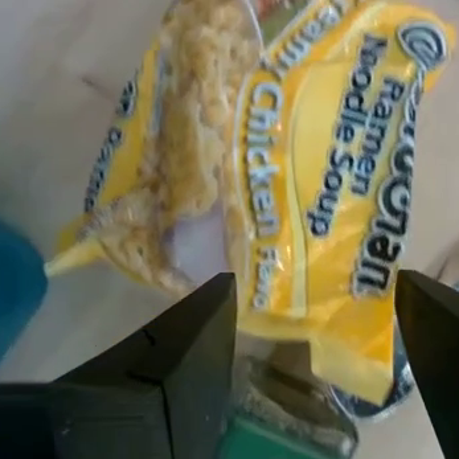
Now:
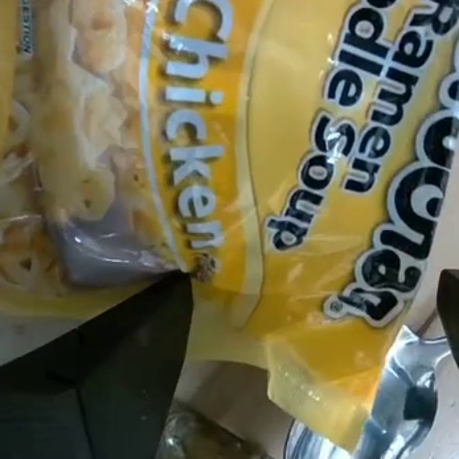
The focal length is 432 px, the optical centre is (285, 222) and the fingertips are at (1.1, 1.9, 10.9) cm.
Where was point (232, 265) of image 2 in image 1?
[285, 245]
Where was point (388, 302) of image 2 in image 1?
[385, 272]
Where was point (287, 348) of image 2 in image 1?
[323, 322]
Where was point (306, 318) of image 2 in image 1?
[337, 290]
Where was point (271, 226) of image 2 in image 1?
[309, 217]
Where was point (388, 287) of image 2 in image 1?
[382, 258]
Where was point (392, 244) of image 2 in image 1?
[383, 227]
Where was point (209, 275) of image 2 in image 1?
[271, 253]
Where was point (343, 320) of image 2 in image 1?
[360, 294]
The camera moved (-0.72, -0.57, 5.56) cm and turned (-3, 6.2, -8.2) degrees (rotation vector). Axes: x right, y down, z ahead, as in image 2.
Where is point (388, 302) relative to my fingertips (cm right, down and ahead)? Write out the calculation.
Same point in image 1: (385, 272)
Lens distortion: small
Without the rotation = (385, 272) rotated by (3, -6.2, 8.2) degrees = (330, 259)
Disparity in x = 330 - 388 = -58 px
Pixels from centre = 330 - 285 = 45 px
Depth = (focal length * move right - pixels from centre * move ahead) / disparity = (432 * (-0.72) - 45 * 5.56) / (-58) = (-311.04 - 250.2) / (-58) = -561.24 / (-58) = 9.7 cm
Right of the camera = (x - centre x) * depth / focal length = (388 - 285) * 9.7 / 432 = 2.3 cm
Down from the camera = (y - centre y) * depth / focal length = (302 - 222) * 9.7 / 432 = 1.8 cm
From the fingertips = (right, down, depth) - fingertips = (2.3, 1.8, 9.7) - (1.1, 1.9, 10.9) = (1.2, -0.1, -1.2) cm
Would closing now pinch that exact spot? yes
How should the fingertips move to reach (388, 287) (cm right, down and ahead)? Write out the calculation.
Same point in image 1: (382, 258)
Lens distortion: small
Without the rotation = (382, 258) rotated by (3, -6.2, 8.2) degrees = (329, 245)
Disparity in x = 329 - 388 = -59 px
Pixels from centre = 329 - 285 = 44 px
Depth = (focal length * move right - pixels from centre * move ahead) / disparity = (432 * (-0.72) - 44 * 5.56) / (-59) = (-311.04 - 244.64) / (-59) = -555.68 / (-59) = 9.4 cm
Right of the camera = (x - centre x) * depth / focal length = (388 - 285) * 9.4 / 432 = 2.2 cm
Down from the camera = (y - centre y) * depth / focal length = (287 - 222) * 9.4 / 432 = 1.4 cm
From the fingertips = (right, down, depth) - fingertips = (2.2, 1.4, 9.4) - (1.1, 1.9, 10.9) = (1.1, -0.5, -1.5) cm
Would closing now pinch that exact spot? yes
